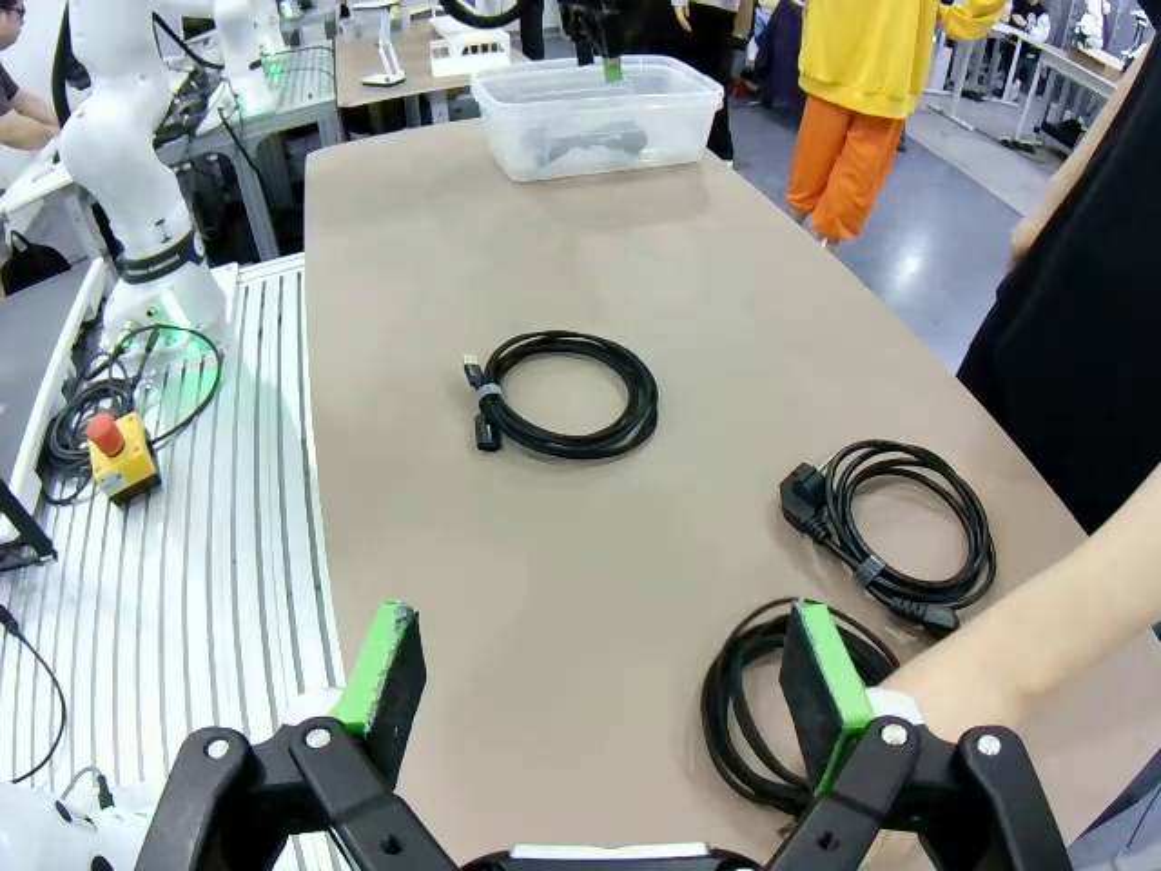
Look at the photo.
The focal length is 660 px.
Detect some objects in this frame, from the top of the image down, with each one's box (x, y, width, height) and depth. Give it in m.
- clear plastic bin: [472, 56, 252, 125]; 0.749 m
- coiled black cable: [42, 325, 183, 179]; 0.743 m
- coiled black cable: [464, 330, 195, 131]; 0.515 m
- yellow emergency stop box: [89, 412, 72, 92]; 0.633 m
- coiled black cable: [782, 439, 214, 198]; 0.462 m
- coiled black cable: [700, 599, 198, 216]; 0.396 m

